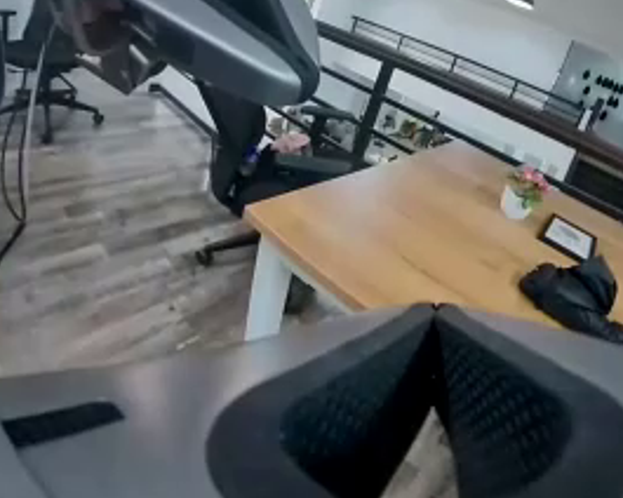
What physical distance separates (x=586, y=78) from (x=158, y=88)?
21.388 ft

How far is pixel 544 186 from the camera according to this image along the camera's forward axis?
73.4cm

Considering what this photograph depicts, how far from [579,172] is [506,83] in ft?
8.16

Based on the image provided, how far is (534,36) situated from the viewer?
15.042ft

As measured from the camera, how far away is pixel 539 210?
90.1 cm

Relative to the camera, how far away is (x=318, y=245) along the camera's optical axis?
1.970 feet

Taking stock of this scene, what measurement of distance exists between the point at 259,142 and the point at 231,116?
0.26 m

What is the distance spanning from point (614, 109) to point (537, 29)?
6.895 feet

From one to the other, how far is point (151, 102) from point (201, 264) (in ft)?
6.03

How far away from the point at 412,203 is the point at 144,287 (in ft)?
3.65

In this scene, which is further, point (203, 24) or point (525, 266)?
point (525, 266)

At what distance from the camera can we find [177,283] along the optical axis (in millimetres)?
1500

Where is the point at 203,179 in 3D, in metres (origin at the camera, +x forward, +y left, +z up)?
(2.120, 0.635, 0.375)

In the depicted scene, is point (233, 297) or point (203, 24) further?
point (233, 297)

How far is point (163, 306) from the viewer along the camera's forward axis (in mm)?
1394

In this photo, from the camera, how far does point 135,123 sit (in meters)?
2.42

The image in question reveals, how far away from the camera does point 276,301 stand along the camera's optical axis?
740mm

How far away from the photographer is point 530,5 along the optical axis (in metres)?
4.02

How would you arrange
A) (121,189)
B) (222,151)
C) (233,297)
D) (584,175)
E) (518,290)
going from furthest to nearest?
(584,175) > (121,189) > (233,297) > (222,151) > (518,290)

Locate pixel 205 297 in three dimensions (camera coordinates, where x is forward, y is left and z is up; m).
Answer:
(1.485, 0.410, -0.192)

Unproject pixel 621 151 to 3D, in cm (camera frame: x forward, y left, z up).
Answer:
(94.8, -112.6, 29.8)

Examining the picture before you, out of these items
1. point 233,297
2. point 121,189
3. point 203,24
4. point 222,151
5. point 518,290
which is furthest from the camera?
point 121,189

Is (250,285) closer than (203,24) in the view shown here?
No
